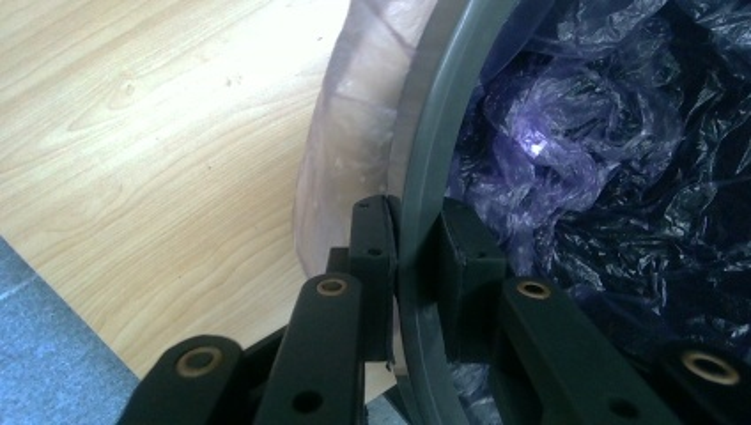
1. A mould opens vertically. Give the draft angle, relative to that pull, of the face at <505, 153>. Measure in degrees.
54°
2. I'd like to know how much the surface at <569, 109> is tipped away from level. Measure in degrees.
10°
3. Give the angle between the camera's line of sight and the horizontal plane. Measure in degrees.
74°
